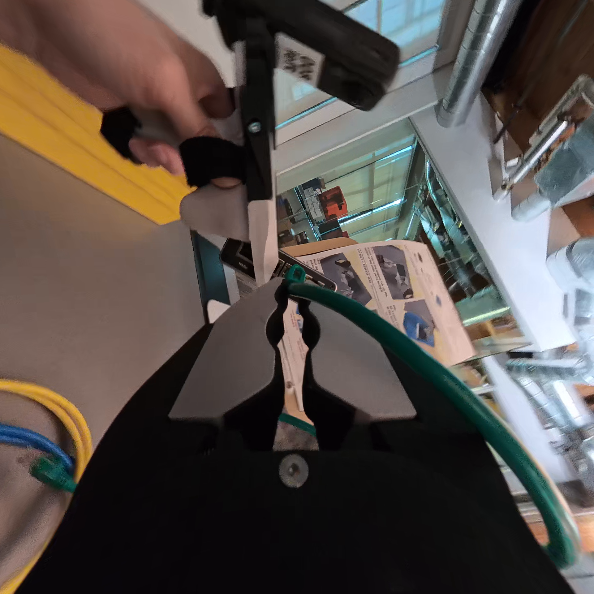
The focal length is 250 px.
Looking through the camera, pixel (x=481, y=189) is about 103.6 in away.
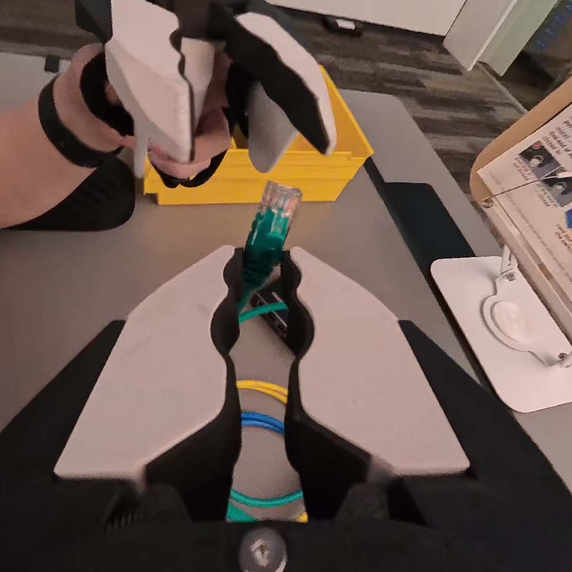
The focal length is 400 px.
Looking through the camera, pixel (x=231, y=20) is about 7.3 in away.
